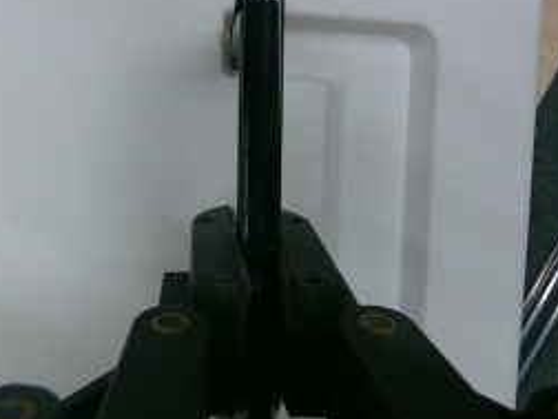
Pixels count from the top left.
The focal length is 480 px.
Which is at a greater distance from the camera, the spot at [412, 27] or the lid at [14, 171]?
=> spot at [412, 27]
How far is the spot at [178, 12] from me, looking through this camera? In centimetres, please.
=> 17.3
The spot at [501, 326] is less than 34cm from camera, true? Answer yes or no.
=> Yes.
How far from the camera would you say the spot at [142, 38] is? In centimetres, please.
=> 17.1
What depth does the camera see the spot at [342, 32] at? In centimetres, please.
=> 18.9
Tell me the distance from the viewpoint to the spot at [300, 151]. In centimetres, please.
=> 18.7
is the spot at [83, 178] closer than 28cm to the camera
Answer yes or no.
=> Yes.
